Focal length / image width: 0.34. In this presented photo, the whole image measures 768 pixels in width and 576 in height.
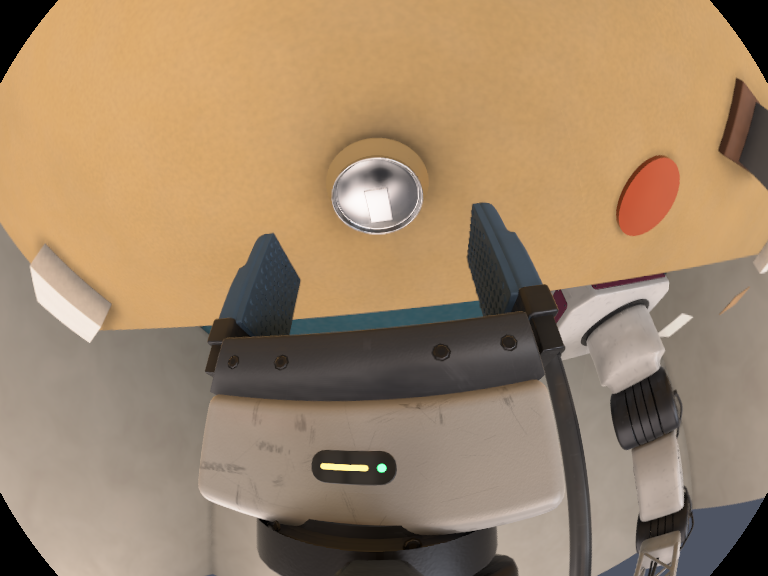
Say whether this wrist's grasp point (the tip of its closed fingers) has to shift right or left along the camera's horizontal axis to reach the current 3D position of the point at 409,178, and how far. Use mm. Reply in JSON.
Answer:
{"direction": "right", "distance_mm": 19}

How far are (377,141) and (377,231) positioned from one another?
0.06 meters

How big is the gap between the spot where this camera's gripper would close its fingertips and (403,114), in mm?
83

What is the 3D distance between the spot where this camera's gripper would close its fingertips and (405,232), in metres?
0.08

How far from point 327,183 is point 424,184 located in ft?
0.20

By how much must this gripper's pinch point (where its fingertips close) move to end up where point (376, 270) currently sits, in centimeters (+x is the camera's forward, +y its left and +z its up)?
(11.2, 0.2, -0.6)

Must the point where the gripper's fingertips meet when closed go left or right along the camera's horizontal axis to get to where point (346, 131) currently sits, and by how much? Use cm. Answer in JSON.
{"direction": "left", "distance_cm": 1.8}

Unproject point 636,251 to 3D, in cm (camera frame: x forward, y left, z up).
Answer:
(21.5, -31.2, 4.5)

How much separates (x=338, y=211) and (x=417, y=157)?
0.192ft

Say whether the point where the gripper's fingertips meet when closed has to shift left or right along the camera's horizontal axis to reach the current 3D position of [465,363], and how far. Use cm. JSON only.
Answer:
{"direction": "right", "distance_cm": 2.4}

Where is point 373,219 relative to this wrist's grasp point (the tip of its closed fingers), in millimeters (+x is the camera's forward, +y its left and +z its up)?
(33, 2, 22)

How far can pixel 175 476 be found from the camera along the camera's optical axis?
43.35 inches

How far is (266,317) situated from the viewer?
105mm

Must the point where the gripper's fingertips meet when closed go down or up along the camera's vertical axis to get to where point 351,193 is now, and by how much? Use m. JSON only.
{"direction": "up", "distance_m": 0.034}

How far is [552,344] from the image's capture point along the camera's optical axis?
2.53 inches

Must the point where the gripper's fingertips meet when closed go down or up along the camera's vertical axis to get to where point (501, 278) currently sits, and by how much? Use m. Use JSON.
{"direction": "down", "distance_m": 0.018}

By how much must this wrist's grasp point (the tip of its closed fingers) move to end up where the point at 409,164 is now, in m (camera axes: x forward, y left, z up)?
(0.006, -0.019, 0.048)

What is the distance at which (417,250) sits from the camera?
222 mm

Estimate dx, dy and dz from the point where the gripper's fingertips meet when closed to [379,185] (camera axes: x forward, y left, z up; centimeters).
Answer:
(1.5, -0.2, 3.8)

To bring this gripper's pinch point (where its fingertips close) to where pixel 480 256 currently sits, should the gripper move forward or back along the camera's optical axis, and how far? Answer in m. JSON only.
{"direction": "back", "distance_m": 0.021}
